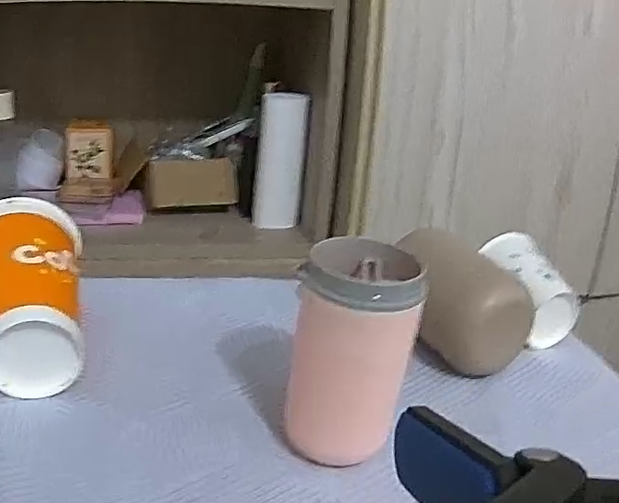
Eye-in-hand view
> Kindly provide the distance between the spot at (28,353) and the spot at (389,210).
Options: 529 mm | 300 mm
529 mm
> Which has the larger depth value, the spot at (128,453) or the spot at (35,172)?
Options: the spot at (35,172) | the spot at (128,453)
the spot at (35,172)
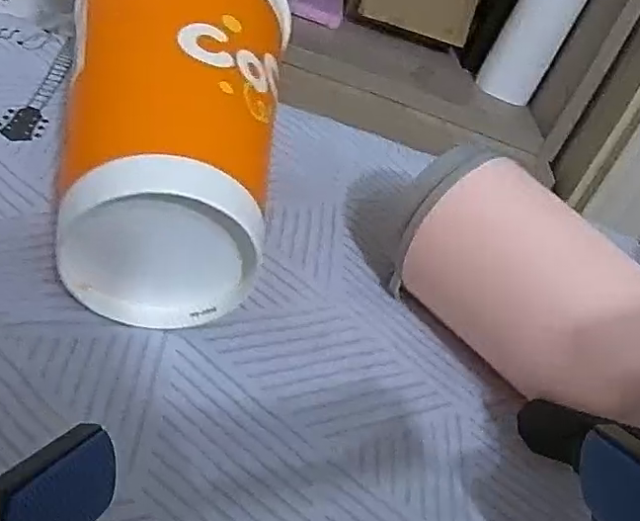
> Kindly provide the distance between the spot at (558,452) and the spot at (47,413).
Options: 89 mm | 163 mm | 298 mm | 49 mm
163 mm
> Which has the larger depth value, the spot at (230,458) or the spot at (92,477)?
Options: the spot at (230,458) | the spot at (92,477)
the spot at (230,458)
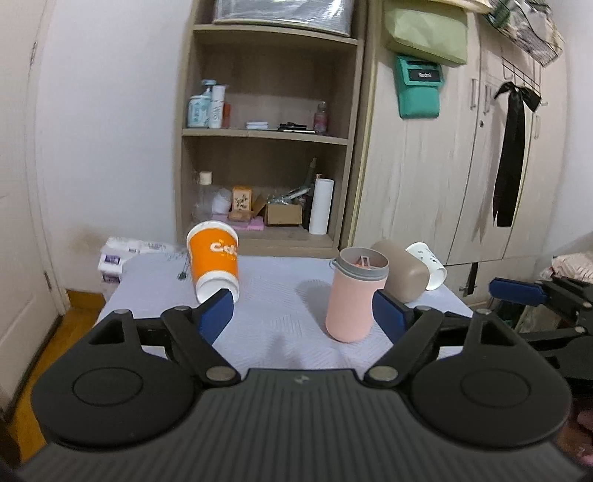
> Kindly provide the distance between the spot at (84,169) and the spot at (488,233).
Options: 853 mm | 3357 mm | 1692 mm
1692 mm
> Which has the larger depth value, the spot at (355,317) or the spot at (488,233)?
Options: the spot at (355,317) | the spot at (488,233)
the spot at (488,233)
